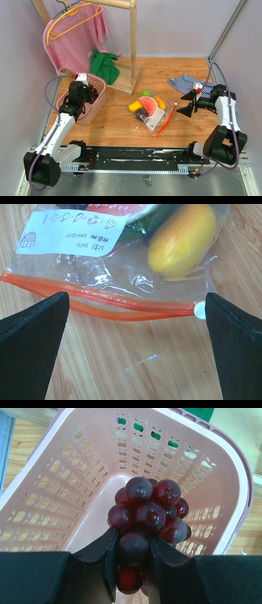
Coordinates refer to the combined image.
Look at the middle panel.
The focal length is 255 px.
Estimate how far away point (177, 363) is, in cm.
29.5
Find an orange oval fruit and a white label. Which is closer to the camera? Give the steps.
Orange oval fruit: at (182, 238), depth ≈ 28.5 cm
White label: at (67, 234), depth ≈ 25.7 cm
Compare the depths: 25.7 < 28.5
Answer: white label
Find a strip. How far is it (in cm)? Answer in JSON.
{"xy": [137, 302], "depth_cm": 22.5}
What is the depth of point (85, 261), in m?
0.24
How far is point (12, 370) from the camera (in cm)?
8.9
